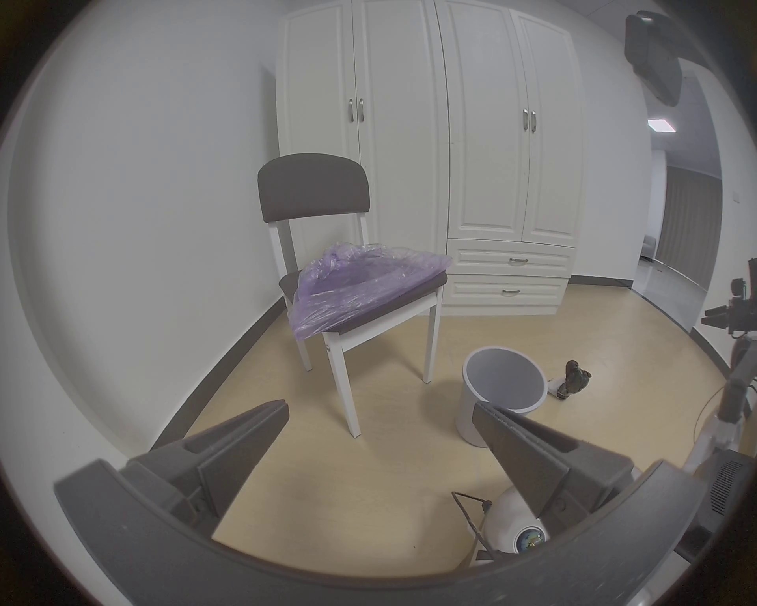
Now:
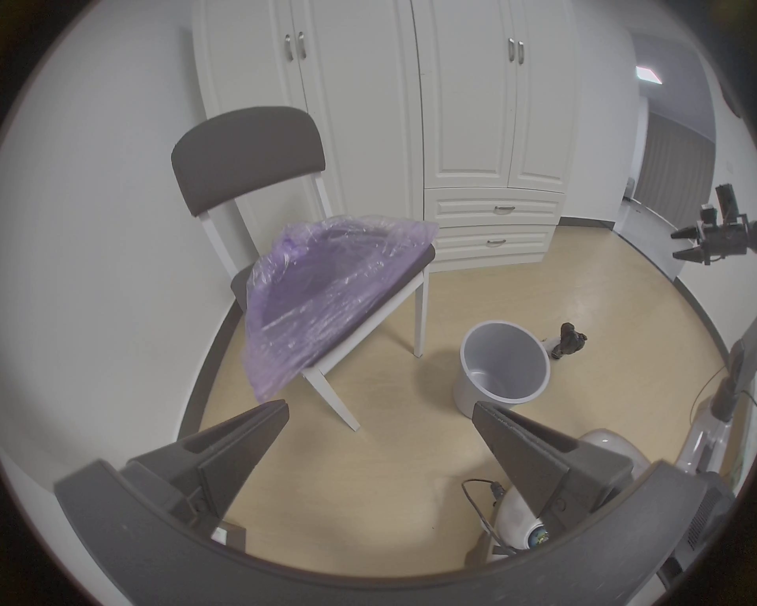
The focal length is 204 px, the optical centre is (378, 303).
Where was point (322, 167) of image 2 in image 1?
[367, 209]
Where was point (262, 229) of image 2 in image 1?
[307, 253]
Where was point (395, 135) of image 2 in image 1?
[427, 191]
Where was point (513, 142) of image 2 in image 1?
[527, 201]
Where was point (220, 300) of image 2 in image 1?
[256, 306]
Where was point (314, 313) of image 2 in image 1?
[350, 292]
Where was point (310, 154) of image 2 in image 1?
[360, 197]
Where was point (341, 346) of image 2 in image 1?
[363, 331]
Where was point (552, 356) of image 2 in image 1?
[558, 395]
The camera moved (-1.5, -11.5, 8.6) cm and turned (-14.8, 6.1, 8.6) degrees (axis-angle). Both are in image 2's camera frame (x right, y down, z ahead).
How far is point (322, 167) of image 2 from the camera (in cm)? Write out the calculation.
Same point in image 1: (367, 209)
Lens distortion: too large to triangulate
Estimated depth ≈ 52.3 cm
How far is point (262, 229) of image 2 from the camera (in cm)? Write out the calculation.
Same point in image 1: (307, 253)
Lens distortion: too large to triangulate
Estimated depth ≈ 81.5 cm
